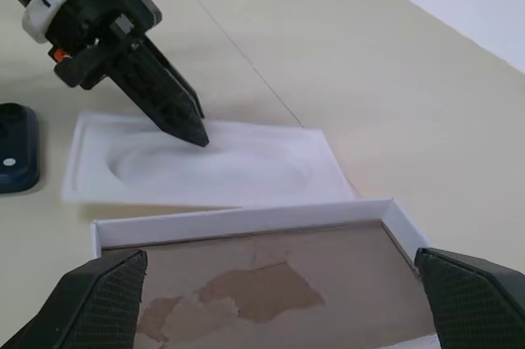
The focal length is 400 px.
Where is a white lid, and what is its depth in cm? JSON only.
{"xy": [124, 161], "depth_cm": 25.5}
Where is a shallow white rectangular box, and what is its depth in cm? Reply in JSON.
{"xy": [338, 232], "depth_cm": 24.2}
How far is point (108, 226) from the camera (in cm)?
20.3
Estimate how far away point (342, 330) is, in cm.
19.3
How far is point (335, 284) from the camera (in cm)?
21.3
